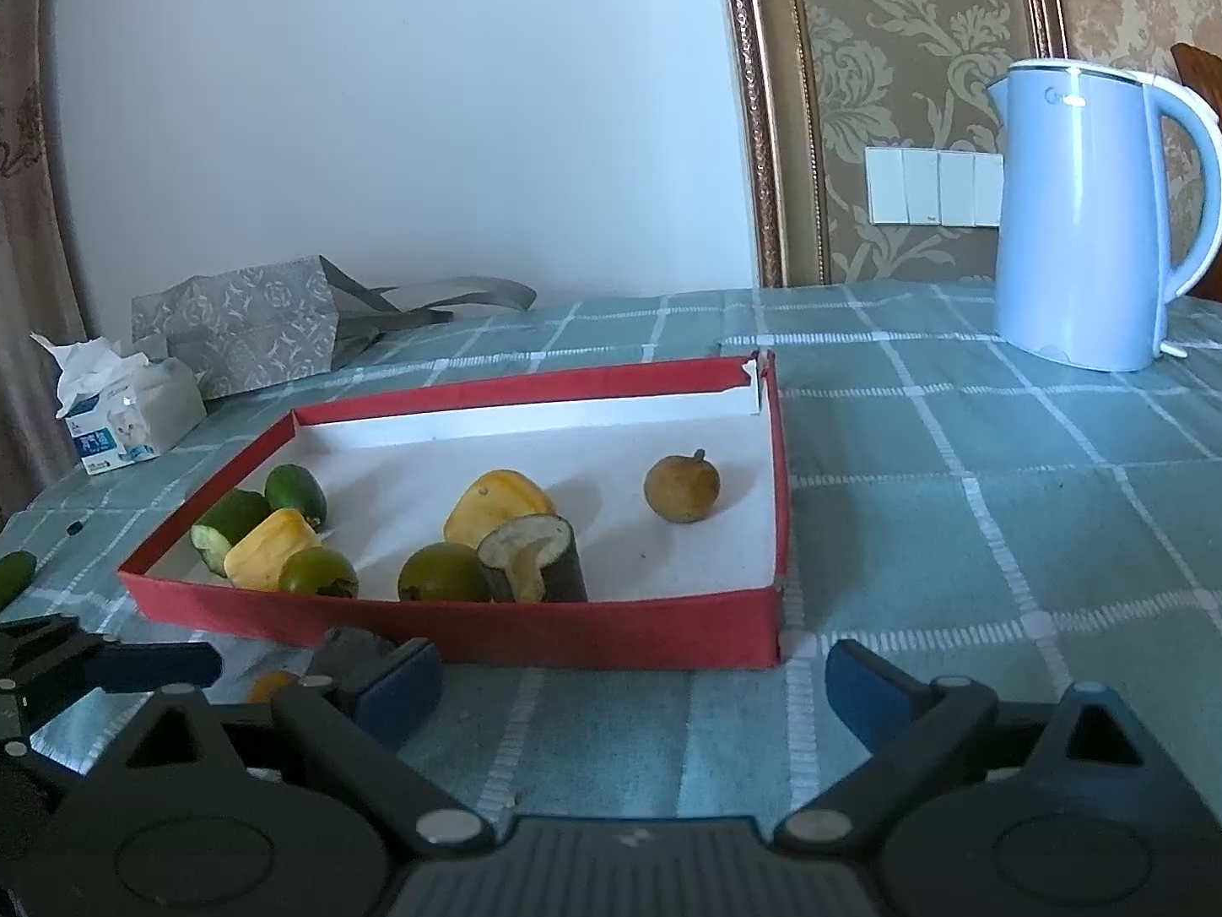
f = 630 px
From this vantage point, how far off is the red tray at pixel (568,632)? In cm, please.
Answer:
19.7 cm.
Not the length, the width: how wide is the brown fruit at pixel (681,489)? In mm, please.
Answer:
32 mm.
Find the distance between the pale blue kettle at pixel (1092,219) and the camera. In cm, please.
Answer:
33.4 cm.
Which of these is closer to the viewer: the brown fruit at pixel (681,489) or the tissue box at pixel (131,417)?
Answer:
The brown fruit.
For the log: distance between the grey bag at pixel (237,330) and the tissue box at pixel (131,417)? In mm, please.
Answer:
150 mm.
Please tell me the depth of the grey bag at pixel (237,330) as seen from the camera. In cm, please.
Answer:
54.4 cm.
